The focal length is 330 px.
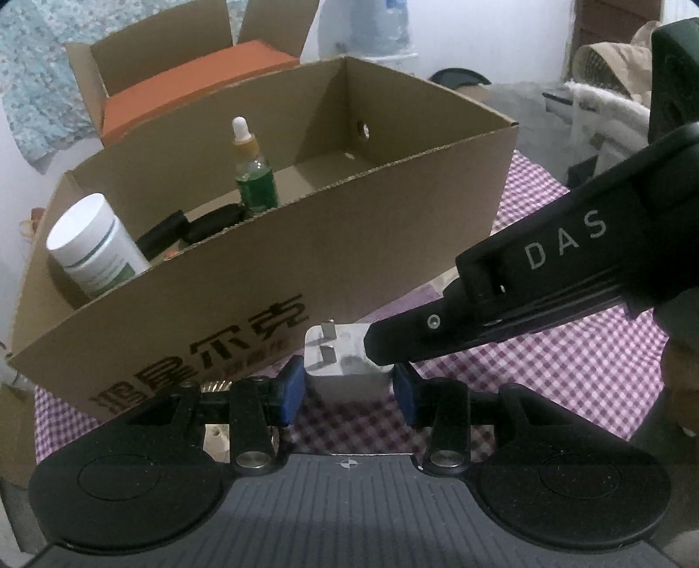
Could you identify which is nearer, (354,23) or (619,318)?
(619,318)

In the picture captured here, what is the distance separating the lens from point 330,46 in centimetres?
117.2

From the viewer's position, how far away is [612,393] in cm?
16.1

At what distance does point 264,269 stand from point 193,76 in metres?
0.630

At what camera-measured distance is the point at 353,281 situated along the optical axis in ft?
0.597

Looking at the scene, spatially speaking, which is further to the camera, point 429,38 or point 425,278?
point 429,38

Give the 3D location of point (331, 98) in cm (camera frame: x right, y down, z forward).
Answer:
(-2.0, -19.6, 30.1)

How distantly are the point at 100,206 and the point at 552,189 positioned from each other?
0.398 meters

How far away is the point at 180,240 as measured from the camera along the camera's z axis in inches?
10.83

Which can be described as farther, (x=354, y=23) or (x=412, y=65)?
(x=412, y=65)

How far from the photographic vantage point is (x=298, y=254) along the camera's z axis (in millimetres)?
145

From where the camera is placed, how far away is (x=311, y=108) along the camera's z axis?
299 millimetres

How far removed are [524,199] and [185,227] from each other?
327 millimetres

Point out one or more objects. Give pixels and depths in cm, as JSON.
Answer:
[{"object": "open carton", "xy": [192, 74], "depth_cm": 51.6}, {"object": "green dropper bottle", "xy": [254, 175], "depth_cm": 24.2}, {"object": "white jar", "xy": [94, 247], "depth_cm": 14.9}, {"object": "white plug adapter", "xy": [345, 363], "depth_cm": 14.0}, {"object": "cardboard box", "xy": [393, 245], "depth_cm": 17.8}]

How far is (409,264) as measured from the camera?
0.200 meters

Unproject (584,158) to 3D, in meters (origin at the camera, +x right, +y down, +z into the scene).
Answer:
(0.470, -0.260, 0.498)

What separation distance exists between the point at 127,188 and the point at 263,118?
150mm

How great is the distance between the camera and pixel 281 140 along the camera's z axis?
0.310m
